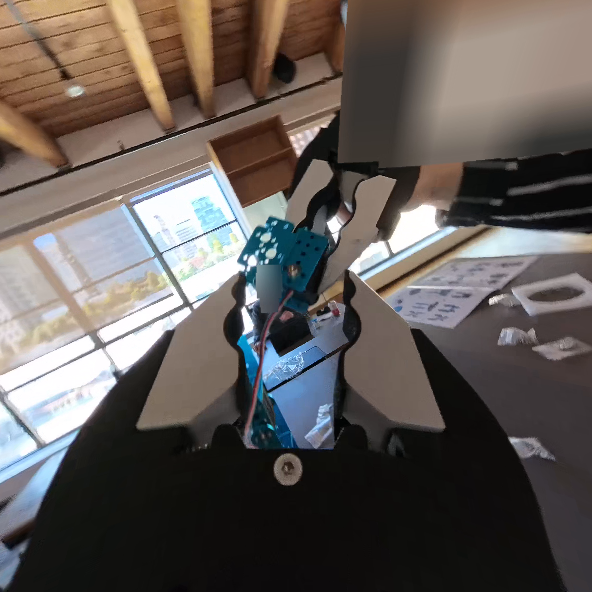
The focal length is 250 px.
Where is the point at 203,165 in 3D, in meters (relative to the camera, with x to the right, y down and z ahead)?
(-1.175, -1.658, 3.161)

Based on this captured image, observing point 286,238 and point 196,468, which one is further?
point 286,238

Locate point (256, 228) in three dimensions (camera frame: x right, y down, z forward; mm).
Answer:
(-30, -53, 192)

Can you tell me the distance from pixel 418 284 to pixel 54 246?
13.348 feet

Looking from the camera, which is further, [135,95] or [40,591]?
[135,95]

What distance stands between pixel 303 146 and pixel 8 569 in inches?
207.71

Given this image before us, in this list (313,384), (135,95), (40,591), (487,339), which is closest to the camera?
(40,591)

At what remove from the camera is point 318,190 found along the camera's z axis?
197 mm

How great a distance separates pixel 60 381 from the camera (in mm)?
3251

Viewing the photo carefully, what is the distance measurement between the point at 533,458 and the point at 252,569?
420mm

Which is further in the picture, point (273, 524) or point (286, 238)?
point (286, 238)

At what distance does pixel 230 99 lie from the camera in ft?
10.333

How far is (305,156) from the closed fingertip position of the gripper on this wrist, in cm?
11.9

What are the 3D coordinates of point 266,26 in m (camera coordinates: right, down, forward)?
(-0.271, -2.479, 2.286)

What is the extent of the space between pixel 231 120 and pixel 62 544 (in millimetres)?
3911

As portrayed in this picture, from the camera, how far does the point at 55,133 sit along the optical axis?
2.655m

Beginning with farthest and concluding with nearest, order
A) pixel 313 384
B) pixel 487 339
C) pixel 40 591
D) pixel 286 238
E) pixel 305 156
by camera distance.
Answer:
pixel 313 384, pixel 487 339, pixel 305 156, pixel 286 238, pixel 40 591

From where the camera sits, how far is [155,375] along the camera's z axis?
2.93 inches

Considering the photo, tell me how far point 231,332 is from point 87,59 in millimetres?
3323

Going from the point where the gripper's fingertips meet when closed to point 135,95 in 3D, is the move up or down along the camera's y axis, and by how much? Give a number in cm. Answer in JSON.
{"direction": "up", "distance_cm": 213.3}

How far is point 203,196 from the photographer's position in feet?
11.284

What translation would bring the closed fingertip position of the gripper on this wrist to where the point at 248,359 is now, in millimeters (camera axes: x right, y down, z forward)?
(-52, 86, 127)

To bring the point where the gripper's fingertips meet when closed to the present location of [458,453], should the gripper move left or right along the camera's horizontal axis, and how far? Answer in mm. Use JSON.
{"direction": "right", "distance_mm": 37}

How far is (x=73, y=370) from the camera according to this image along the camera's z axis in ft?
10.744

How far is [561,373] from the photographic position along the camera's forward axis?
0.380 metres

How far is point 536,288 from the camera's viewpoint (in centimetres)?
58.0

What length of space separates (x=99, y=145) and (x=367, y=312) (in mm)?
3935
